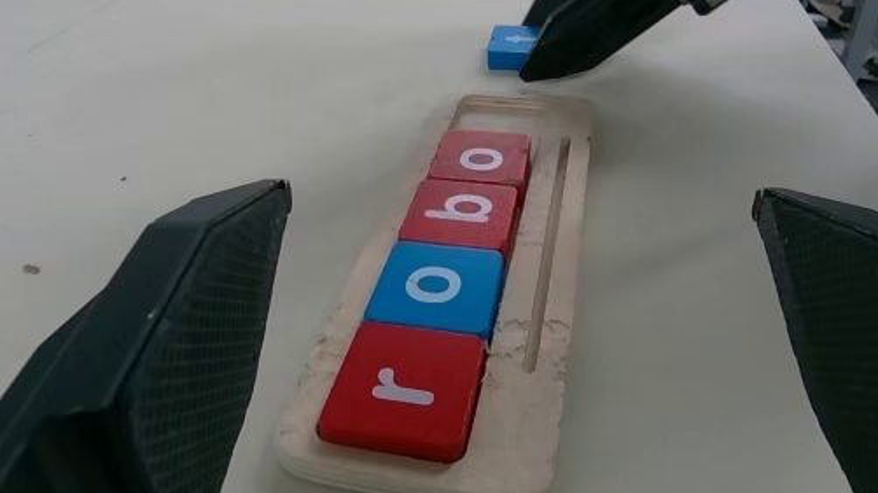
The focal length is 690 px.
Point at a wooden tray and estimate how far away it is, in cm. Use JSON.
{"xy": [504, 472], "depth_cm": 13.6}
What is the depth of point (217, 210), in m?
0.08
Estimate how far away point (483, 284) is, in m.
0.17
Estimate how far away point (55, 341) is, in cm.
6.1
